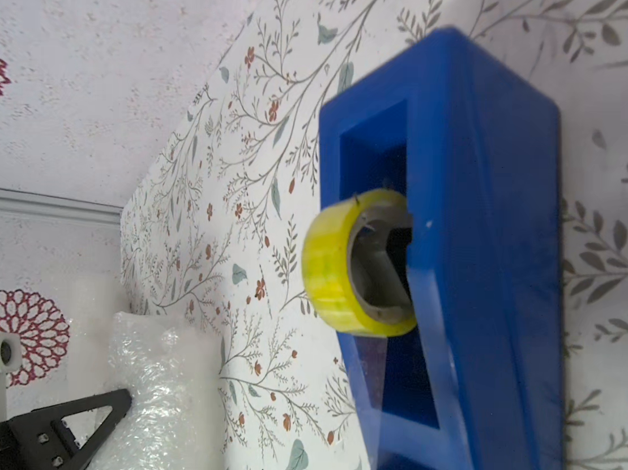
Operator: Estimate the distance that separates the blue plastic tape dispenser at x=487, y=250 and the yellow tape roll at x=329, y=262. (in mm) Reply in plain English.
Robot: distance from the blue plastic tape dispenser at x=487, y=250 to the yellow tape roll at x=329, y=262 is roughly 44 mm
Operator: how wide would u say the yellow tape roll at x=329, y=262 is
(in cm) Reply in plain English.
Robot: The real width of the yellow tape roll at x=329, y=262 is roughly 2.7 cm.
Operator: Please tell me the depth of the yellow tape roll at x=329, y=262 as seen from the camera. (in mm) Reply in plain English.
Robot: The yellow tape roll at x=329, y=262 sits 105 mm from the camera.
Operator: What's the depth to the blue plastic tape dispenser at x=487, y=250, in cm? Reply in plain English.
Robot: The distance between the lens and the blue plastic tape dispenser at x=487, y=250 is 10.4 cm.
